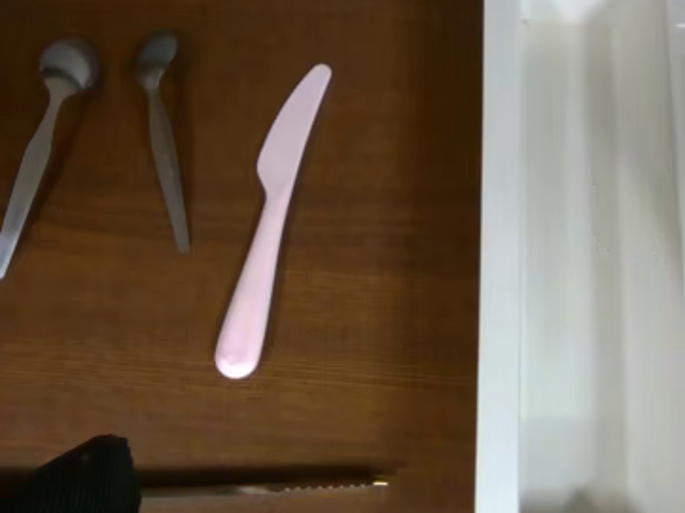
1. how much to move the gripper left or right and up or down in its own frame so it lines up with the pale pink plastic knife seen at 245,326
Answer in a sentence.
Go 9.0 cm left and 9.5 cm down.
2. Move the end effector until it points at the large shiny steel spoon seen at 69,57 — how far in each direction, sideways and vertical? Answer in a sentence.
Jog 19.5 cm left and 2.0 cm up.
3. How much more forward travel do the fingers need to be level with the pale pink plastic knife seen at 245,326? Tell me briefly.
Close to 18.5 cm.
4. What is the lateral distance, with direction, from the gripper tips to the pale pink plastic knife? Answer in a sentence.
My estimate is 9.0 cm left.
